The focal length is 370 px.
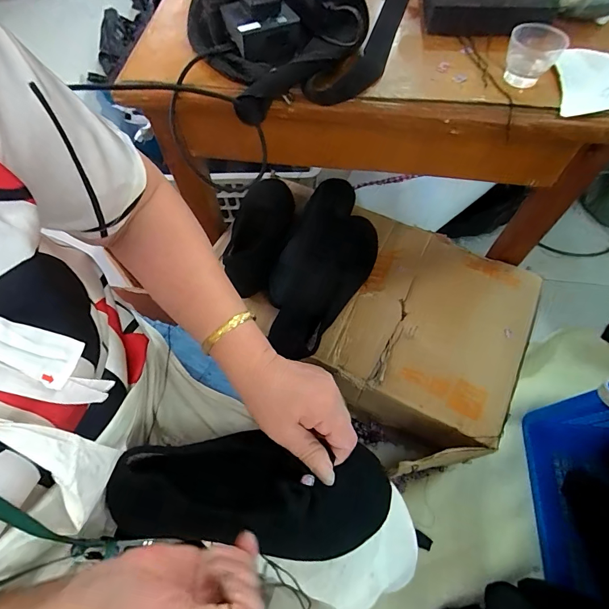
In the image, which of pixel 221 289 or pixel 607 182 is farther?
pixel 607 182

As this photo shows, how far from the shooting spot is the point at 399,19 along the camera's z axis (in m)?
0.463

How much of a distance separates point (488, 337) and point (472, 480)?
0.373 meters

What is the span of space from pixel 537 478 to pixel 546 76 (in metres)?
0.729

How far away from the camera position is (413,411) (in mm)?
577

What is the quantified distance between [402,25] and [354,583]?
61.5 centimetres

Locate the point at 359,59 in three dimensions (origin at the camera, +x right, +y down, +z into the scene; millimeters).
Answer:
(64, -282, 430)

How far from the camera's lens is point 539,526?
728mm

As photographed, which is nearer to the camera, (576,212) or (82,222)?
(82,222)

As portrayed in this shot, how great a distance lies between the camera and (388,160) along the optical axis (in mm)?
489

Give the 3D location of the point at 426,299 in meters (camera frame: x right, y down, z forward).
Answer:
(0.199, -0.008, 0.611)

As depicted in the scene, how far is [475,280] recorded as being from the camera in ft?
2.056

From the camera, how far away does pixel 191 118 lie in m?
0.463

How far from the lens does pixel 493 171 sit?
474mm

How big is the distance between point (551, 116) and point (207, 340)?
435mm

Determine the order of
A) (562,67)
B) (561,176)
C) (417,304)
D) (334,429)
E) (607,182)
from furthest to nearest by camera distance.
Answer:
(607,182), (417,304), (561,176), (562,67), (334,429)

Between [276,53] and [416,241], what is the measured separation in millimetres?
373

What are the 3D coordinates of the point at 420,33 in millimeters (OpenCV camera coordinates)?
(142, -331, 459)

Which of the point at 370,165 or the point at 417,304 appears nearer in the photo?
the point at 370,165

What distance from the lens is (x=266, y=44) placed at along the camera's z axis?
16.61 inches

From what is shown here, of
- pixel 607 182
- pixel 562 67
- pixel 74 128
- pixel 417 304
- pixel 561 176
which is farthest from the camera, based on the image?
pixel 607 182

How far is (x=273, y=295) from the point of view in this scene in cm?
60.3

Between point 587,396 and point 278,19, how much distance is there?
2.391 ft
